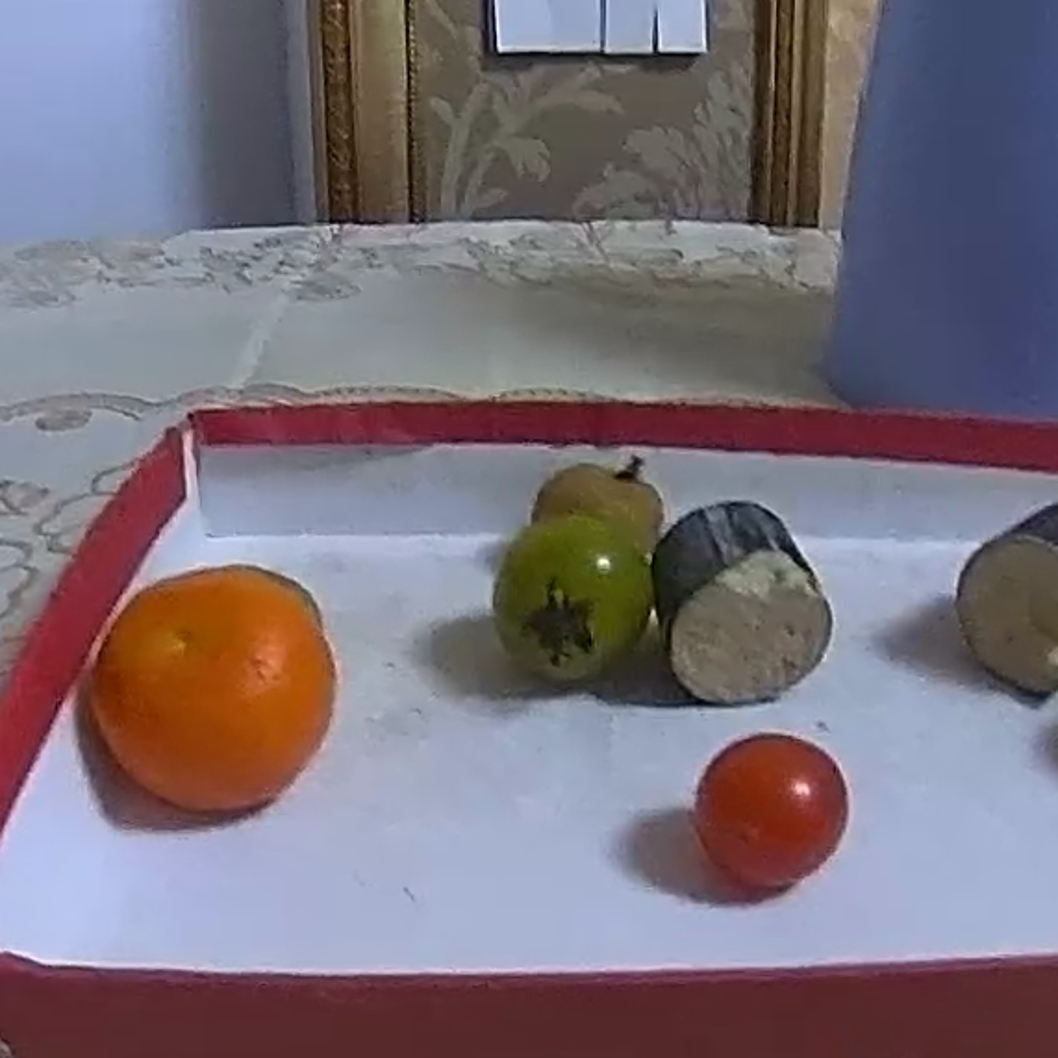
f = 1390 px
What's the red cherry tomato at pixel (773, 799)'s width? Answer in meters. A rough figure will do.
0.03 m
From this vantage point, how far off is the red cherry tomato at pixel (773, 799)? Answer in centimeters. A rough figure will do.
22 cm
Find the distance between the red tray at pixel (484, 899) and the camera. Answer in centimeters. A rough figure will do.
23 cm
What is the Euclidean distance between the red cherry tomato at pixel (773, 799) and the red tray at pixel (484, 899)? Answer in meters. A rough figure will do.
0.05 m
